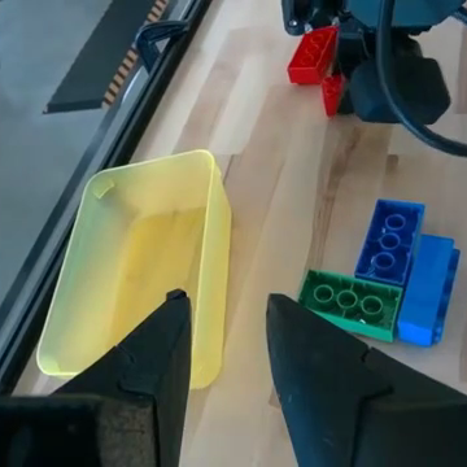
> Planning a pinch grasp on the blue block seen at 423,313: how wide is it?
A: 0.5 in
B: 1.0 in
B
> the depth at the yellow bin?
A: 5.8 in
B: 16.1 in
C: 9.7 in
B
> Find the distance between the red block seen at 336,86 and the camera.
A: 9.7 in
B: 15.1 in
B
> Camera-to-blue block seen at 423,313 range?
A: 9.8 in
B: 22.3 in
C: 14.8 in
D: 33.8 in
A
